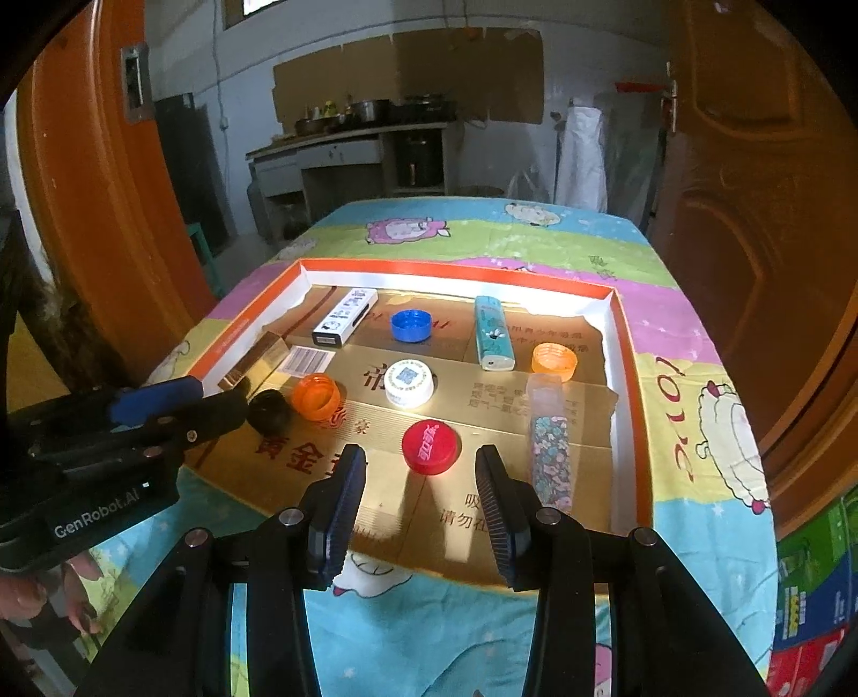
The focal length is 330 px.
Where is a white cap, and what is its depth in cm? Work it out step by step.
Position in the image: (409, 382)
Endpoints: (404, 359), (414, 408)
Size in pixels = √((414 − 404)² + (408 − 359)²) = 50 px
True size ≈ 3.2 cm
Depth = focal length × true size ÷ size in pixels = 330 × 3.2 ÷ 50 = 21.1 cm
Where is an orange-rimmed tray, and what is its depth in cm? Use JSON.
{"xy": [625, 343], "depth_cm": 19.6}
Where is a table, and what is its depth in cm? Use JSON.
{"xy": [697, 376], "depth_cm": 20.4}
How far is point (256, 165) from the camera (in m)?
1.545
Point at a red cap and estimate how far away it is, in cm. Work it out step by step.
Position in the image: (430, 446)
Endpoints: (401, 447), (461, 447)
Size in pixels = 461 − 401 = 60 px
True size ≈ 3.2 cm
Depth = focal length × true size ÷ size in pixels = 330 × 3.2 ÷ 60 = 17.6 cm
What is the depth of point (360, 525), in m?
0.155
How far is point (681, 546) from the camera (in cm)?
12.0
